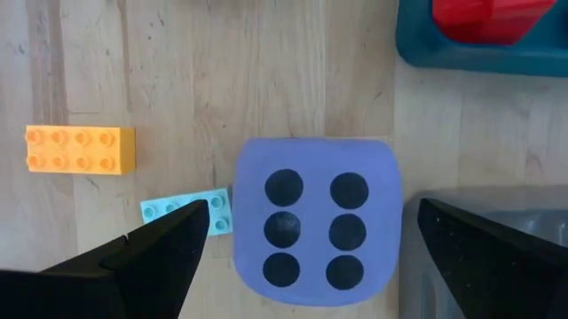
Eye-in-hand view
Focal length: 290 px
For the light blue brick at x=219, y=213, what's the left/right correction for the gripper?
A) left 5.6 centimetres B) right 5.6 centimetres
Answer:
A) left 5.6 centimetres
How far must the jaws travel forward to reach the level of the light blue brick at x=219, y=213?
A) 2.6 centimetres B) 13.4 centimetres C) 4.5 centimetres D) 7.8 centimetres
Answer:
D) 7.8 centimetres
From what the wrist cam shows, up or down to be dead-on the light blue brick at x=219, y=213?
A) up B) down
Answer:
B) down
